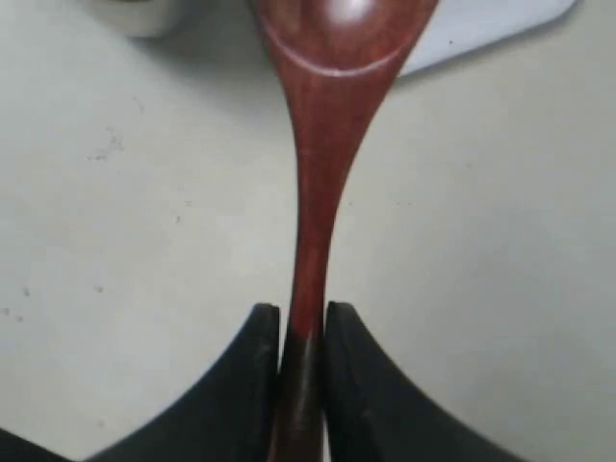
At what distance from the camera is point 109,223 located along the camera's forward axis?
0.254 metres

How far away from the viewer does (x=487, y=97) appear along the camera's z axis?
0.287 metres

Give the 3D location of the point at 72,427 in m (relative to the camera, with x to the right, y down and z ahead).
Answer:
(-0.133, 0.123, 0.271)

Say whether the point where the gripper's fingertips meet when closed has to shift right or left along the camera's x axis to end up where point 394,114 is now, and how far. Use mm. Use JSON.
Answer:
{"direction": "right", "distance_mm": 51}

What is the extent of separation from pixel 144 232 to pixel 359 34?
0.650ft

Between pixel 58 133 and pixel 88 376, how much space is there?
5.29 inches

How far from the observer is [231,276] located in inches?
10.80

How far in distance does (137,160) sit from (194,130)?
34 millimetres

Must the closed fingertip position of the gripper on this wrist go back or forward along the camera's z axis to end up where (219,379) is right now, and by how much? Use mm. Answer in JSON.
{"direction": "back", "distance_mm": 39}

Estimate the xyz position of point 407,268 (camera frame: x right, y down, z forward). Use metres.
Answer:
(0.063, 0.036, 0.298)

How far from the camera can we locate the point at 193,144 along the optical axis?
0.839 ft

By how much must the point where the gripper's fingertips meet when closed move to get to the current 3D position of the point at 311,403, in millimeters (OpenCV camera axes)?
(2, 11, -15)

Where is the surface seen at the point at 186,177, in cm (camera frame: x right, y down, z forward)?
(-6.6, -1.8, 25.8)

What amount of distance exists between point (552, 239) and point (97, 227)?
0.281 m

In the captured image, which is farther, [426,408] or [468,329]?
[468,329]

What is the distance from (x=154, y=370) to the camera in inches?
10.83

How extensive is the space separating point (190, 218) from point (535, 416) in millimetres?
281

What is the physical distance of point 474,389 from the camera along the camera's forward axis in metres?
0.327

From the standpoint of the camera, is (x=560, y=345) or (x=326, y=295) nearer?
(x=326, y=295)

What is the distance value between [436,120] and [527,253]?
11.1 cm

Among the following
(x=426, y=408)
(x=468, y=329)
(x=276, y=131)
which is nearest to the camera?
(x=426, y=408)

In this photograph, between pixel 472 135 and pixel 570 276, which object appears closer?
pixel 472 135

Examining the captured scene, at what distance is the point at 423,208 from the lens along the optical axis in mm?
292

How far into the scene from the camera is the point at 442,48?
0.889 ft

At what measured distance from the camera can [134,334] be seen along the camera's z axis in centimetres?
26.8

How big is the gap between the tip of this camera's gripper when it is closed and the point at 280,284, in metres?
0.163

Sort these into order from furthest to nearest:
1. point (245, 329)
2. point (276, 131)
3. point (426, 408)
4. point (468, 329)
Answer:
1. point (468, 329)
2. point (276, 131)
3. point (245, 329)
4. point (426, 408)
